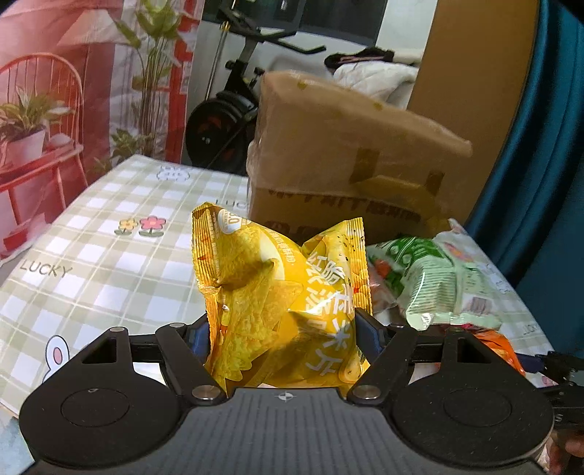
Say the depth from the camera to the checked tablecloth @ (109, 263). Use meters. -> approximately 0.289 meters
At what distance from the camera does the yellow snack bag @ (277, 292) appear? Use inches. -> approximately 4.4 inches
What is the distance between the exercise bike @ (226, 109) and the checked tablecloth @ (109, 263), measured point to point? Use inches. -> approximately 45.6 inches
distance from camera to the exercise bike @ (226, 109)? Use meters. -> approximately 1.212 meters
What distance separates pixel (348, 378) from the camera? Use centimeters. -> approximately 11.9 centimeters
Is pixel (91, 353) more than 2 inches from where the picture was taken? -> yes
